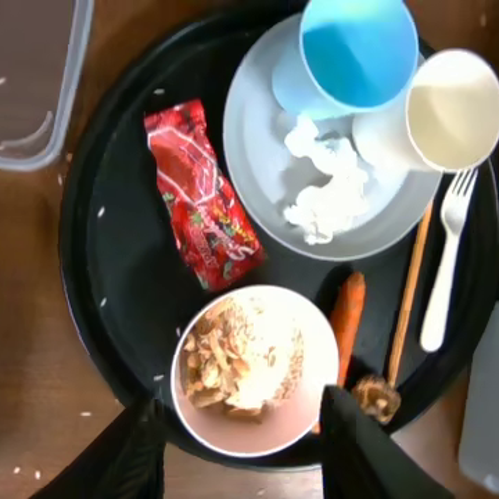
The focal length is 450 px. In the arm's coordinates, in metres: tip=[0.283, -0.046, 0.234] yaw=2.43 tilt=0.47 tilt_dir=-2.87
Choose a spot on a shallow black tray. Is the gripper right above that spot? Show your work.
Shallow black tray: pixel (136, 295)
Going straight down, the gripper lands at: (154, 275)
Offset right in the image ≈ -0.013 m
Offset up in the image ≈ -0.015 m
Image right, in the arm's axes = (cos(yaw), sin(yaw)) = (cos(2.43), sin(2.43)) = (-0.757, 0.653)
Image up, in the arm's axes = (-sin(yaw), cos(yaw)) = (-0.653, -0.757)
Move = offset right × image right + offset up × image up = -0.013 × (-0.757, 0.653) + (-0.015) × (-0.653, -0.757) = (0.020, 0.003) m
New position = tip + move = (0.283, -0.046) + (0.020, 0.003) = (0.303, -0.043) m
Length of the move = √(0.020² + 0.003²) = 0.02022 m
Lined up (within 0.02 m)? 0.02022 ≥ 0.02, so no
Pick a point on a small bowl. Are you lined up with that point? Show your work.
Small bowl: pixel (240, 438)
Going straight down, the gripper lands at: (154, 275)
Offset right in the image ≈ 0.055 m
Offset up in the image ≈ -0.113 m
Image right, in the arm's axes = (cos(yaw), sin(yaw)) = (cos(2.43), sin(2.43)) = (-0.757, 0.653)
Image up, in the arm's axes = (-sin(yaw), cos(yaw)) = (-0.653, -0.757)
Move = offset right × image right + offset up × image up = 0.055 × (-0.757, 0.653) + (-0.113) × (-0.653, -0.757) = (0.032, 0.121) m
New position = tip + move = (0.283, -0.046) + (0.032, 0.121) = (0.315, 0.075) m
Length of the move = √(0.032² + 0.121²) = 0.125 m
Lined up (within 0.02 m)? 0.125 ≥ 0.02, so no
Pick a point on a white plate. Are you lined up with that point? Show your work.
White plate: pixel (270, 175)
Going straight down, the gripper lands at: (154, 275)
Offset right in the image ≈ 0.087 m
Offset up in the image ≈ 0.074 m
Image right, in the arm's axes = (cos(yaw), sin(yaw)) = (cos(2.43), sin(2.43)) = (-0.757, 0.653)
Image up, in the arm's axes = (-sin(yaw), cos(yaw)) = (-0.653, -0.757)
Move = offset right × image right + offset up × image up = 0.087 × (-0.757, 0.653) + 0.074 × (-0.653, -0.757) = (-0.114, 0.001) m
New position = tip + move = (0.283, -0.046) + (-0.114, 0.001) = (0.169, -0.045) m
Length of the move = √((-0.114)² + 0.001²) = 0.114 m
Lined up (within 0.02 m)? 0.114 ≥ 0.02, so no
